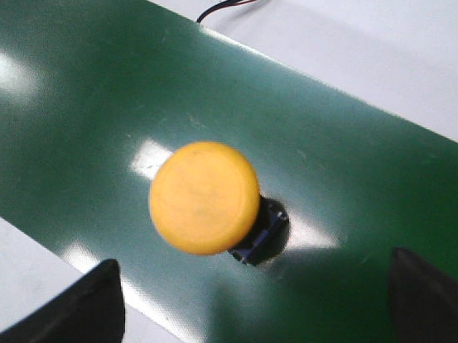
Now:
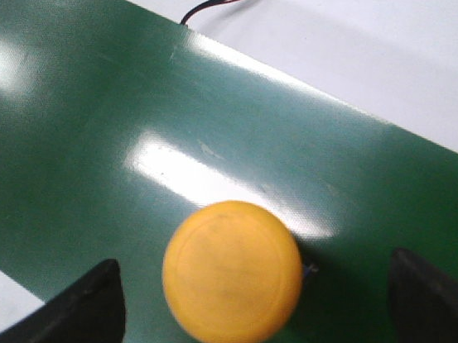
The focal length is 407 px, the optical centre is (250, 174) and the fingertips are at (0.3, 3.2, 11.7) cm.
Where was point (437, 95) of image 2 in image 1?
[430, 89]
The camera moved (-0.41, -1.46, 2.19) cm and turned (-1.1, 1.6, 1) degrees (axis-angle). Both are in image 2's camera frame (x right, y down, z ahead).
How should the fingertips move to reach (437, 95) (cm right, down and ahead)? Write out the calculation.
In image 1: (430, 89)
Lens distortion: small
Without the rotation = (430, 89) rotated by (1.1, -1.6, -1) degrees = (416, 79)
Shift in x = 416 − 437 = -21 px
Pixels from centre = 416 − 250 = 166 px
Depth = (focal length × move right − pixels from centre × move ahead) / shift = (407 × (-0.41) − 166 × 2.19) / (-21) = (-166.87 − 363.54) / (-21) = -530.41 / (-21) = 25.3 cm
Right of the camera = (x − centre x) × depth / focal length = (437 − 250) × 25.3 / 407 = 11.6 cm
Down from the camera = (y − centre y) × depth / focal length = (95 − 174) × 25.3 / 407 = -4.9 cm
Offset = (right, down, depth) − fingertips = (11.6, -4.9, 25.3) − (0.3, 3.2, 11.7) = (11.3, -8.1, 13.6) cm
Between the fingers? no
